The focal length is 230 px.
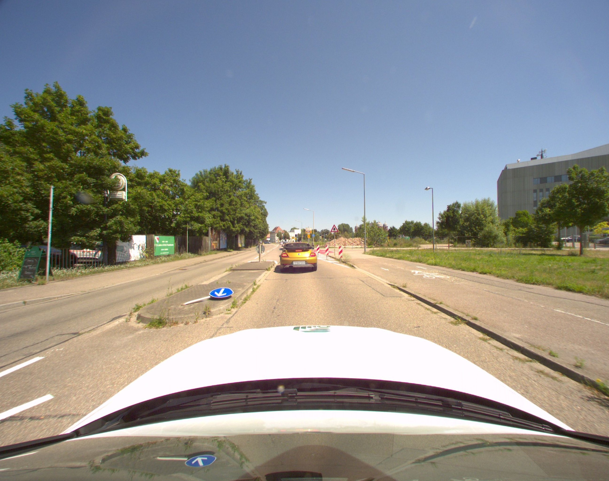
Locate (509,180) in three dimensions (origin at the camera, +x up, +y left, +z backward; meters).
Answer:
(18.30, -63.70, -72.35)

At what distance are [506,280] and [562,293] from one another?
1698 millimetres

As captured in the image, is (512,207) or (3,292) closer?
(3,292)

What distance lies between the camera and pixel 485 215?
1592 inches

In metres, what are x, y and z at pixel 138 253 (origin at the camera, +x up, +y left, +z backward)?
(-0.93, 11.60, -15.52)

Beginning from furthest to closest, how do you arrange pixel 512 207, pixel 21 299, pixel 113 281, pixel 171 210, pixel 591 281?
1. pixel 512 207
2. pixel 171 210
3. pixel 113 281
4. pixel 21 299
5. pixel 591 281

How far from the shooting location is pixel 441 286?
265 inches

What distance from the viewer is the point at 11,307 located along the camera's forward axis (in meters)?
5.77

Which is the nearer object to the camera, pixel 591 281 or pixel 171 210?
pixel 591 281

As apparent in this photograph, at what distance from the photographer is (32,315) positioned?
5166mm

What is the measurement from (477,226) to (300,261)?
43.5 meters

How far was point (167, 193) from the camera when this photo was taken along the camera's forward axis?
19365 millimetres

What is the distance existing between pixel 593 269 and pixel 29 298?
19.0 m

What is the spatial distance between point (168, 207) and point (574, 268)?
24672 mm

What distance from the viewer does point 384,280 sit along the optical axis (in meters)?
8.36

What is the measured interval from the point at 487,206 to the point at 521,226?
31.1ft

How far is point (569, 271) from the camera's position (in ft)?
27.5

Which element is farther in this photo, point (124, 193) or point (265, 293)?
point (124, 193)

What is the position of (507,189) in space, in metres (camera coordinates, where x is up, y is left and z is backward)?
(15.67, -63.29, -72.70)

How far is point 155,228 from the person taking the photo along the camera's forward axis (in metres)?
21.9

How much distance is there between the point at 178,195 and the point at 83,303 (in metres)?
18.0

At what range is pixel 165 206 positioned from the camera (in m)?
18.8

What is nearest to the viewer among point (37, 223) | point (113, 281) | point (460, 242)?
point (113, 281)
